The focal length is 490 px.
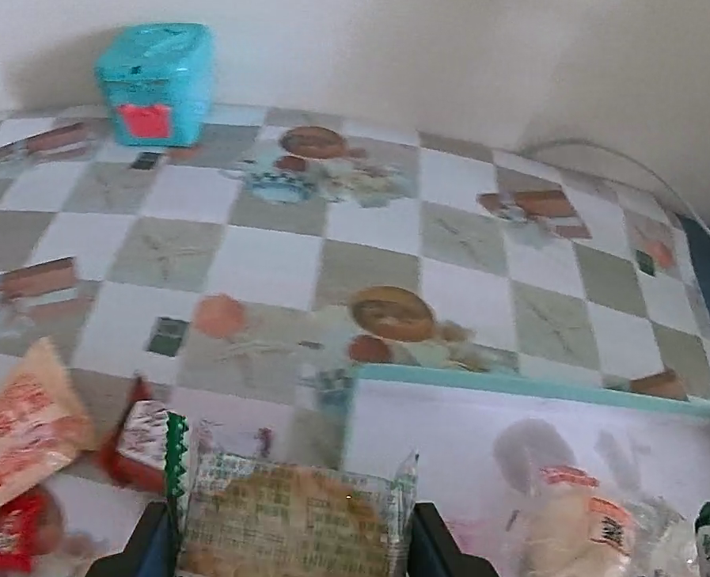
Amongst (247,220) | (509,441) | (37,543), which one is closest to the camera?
(37,543)

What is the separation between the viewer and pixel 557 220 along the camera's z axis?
38.8 cm

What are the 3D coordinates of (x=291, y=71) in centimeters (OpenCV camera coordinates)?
(-4.8, -19.1, 39.3)

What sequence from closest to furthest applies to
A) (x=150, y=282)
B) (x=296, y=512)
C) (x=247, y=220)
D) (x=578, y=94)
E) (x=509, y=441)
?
(x=296, y=512) → (x=509, y=441) → (x=150, y=282) → (x=247, y=220) → (x=578, y=94)

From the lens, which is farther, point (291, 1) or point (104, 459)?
point (291, 1)

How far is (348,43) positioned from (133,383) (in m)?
0.314

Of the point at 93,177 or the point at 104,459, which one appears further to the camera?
the point at 93,177

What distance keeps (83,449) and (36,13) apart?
1.290 ft

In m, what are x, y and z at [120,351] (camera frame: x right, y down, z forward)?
(-0.133, 0.033, 0.252)

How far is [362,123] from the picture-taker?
0.415m

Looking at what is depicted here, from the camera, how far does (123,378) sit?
243 millimetres

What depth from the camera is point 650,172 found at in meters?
0.424

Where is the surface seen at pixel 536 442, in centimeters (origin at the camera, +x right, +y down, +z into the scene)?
(10.7, 8.4, 25.9)

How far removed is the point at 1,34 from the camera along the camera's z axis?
332mm

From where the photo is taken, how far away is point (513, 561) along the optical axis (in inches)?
7.46

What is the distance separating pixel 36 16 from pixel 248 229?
12.03 inches

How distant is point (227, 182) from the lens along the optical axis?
351 millimetres

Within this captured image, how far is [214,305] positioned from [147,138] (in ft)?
0.585

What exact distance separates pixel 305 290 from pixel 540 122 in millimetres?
282

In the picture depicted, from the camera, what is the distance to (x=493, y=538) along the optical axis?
0.204 metres

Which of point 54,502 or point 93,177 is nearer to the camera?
point 54,502

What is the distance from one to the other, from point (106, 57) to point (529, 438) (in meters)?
0.389

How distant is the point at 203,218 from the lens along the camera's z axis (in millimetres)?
324
